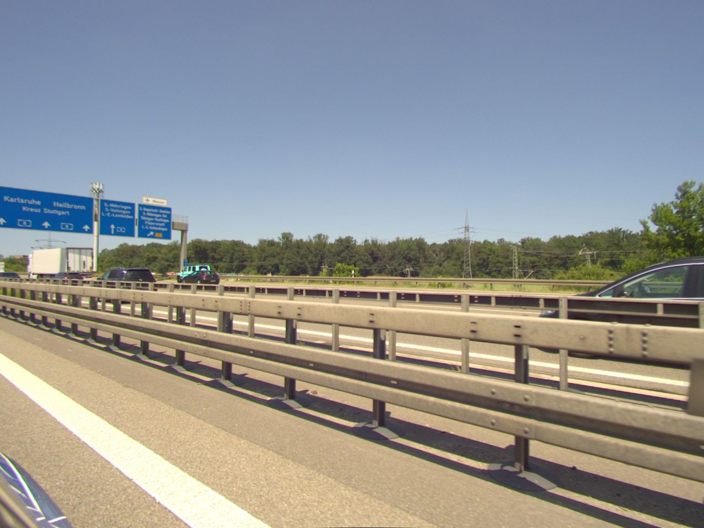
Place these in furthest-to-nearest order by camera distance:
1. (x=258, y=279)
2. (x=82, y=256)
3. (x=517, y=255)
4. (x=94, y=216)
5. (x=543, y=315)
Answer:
1. (x=517, y=255)
2. (x=94, y=216)
3. (x=82, y=256)
4. (x=258, y=279)
5. (x=543, y=315)

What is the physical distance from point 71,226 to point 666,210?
5637 cm

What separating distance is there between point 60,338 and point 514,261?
2226 inches

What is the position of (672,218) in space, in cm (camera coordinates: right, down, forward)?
(1882, -257, 2502)

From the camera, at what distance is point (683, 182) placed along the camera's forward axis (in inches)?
1020

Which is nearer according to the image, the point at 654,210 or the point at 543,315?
the point at 543,315

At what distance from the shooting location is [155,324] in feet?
43.6

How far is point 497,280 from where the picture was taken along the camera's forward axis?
2772cm

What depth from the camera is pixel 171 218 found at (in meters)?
61.0

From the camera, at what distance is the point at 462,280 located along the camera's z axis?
2957cm

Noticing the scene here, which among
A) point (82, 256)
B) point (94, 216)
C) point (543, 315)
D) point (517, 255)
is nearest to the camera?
point (543, 315)

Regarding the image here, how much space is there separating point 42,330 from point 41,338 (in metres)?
1.80

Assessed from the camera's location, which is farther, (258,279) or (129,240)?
(129,240)

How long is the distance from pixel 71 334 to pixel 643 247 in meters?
30.1

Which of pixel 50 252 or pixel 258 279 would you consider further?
pixel 50 252

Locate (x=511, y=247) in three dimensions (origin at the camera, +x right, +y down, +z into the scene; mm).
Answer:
(22108, -2237, 60067)

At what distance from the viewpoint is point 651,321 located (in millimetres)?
2485

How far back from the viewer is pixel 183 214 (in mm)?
59213

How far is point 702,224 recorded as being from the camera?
24226 millimetres

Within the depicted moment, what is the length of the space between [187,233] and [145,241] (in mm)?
5743

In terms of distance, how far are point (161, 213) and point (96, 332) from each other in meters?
50.6

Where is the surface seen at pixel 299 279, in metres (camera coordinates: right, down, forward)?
(-4.90, 1.42, 41.32)

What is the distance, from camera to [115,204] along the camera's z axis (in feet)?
177
